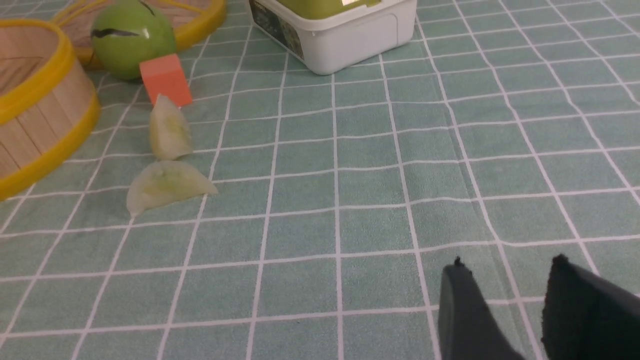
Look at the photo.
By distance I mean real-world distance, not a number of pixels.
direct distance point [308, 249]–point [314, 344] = 0.065 m.
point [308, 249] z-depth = 0.287 m.
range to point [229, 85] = 0.445 m.
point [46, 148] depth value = 0.367 m.
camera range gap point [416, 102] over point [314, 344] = 0.154 m.
